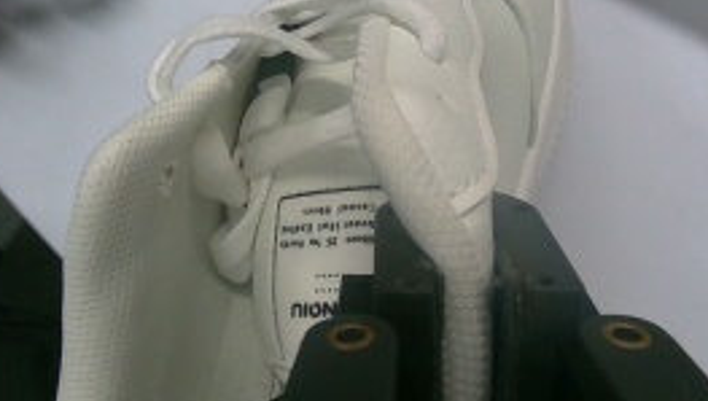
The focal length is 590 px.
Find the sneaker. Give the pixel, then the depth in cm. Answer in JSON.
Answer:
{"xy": [367, 127], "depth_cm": 9.7}

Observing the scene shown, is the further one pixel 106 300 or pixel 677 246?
pixel 677 246

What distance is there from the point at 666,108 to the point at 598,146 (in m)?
0.029

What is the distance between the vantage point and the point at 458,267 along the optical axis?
0.089m

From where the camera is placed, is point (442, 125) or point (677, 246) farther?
point (677, 246)

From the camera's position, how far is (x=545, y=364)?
0.076 meters

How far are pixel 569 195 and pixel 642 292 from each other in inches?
1.68

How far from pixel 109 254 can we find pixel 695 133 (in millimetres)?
201

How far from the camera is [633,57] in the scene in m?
0.222

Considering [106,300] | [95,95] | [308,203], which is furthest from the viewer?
[95,95]

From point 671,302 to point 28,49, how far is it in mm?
311

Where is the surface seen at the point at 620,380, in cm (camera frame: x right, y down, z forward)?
(2.8, 1.9, 6.0)

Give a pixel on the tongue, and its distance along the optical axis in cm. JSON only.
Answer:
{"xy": [305, 246], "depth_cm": 14.2}

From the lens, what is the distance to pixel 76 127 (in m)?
0.278

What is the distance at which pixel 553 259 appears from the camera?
0.082 meters

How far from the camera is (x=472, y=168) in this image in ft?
0.345

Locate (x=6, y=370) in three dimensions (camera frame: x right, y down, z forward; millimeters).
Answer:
(-183, 90, 322)

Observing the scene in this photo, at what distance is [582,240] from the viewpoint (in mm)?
206

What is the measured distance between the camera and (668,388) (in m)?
0.058
